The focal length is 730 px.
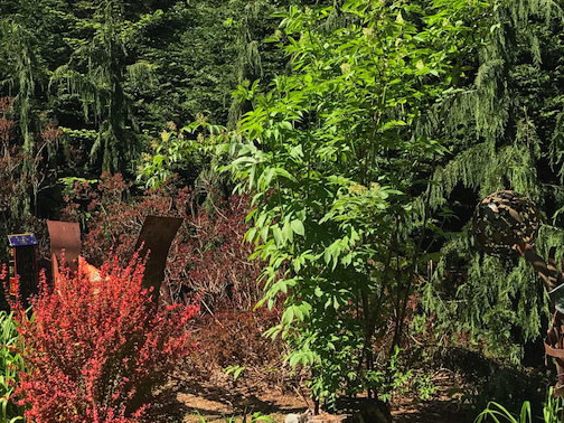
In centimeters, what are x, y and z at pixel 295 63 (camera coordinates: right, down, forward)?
(10, -103, 502)

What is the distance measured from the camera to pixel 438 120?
5.83 meters

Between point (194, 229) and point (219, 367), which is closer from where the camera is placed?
point (219, 367)

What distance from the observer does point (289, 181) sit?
458 cm

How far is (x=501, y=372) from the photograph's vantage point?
549 cm

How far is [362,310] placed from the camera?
504 centimetres

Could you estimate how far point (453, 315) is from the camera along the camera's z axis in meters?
6.29

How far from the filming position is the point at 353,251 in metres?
4.49

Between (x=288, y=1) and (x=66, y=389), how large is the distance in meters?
7.68

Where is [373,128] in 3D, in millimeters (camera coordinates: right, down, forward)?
(582, -541, 4740)

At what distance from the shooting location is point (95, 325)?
14.7 feet

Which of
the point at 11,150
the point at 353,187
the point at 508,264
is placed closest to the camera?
the point at 353,187

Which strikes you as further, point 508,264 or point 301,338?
point 508,264

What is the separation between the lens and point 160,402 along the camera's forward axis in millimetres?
4644

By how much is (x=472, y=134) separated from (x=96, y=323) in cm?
361

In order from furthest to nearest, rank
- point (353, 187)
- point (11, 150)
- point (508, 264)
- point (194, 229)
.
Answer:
1. point (11, 150)
2. point (194, 229)
3. point (508, 264)
4. point (353, 187)

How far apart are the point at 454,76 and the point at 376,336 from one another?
74.5 inches

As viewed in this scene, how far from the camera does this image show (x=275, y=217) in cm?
451

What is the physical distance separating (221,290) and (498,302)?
2807 millimetres

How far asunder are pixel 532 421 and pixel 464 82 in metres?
3.00

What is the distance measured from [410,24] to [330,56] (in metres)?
0.54

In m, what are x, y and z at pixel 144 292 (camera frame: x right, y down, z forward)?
(-0.89, 0.52, 4.78)

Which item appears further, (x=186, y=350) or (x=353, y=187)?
(x=186, y=350)
